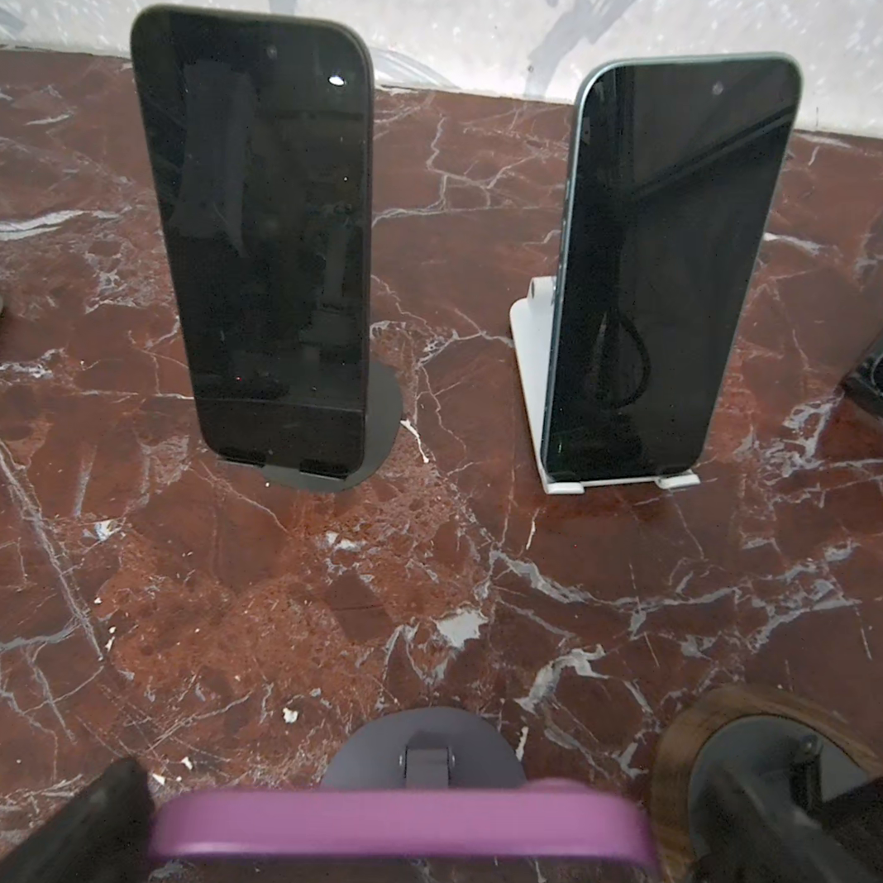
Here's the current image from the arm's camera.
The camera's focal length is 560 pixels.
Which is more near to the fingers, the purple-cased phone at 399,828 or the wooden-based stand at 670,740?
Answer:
The purple-cased phone
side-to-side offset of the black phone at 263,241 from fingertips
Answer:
Left: 49 mm
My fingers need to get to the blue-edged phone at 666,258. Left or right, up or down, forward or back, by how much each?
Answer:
Right: 92 mm, up: 60 mm and forward: 148 mm
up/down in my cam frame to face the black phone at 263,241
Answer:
Up
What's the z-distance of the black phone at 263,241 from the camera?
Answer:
187 mm
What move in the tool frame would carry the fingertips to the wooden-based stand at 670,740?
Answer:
Right: 100 mm, down: 99 mm and forward: 86 mm
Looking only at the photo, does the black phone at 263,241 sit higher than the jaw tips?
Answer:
Yes
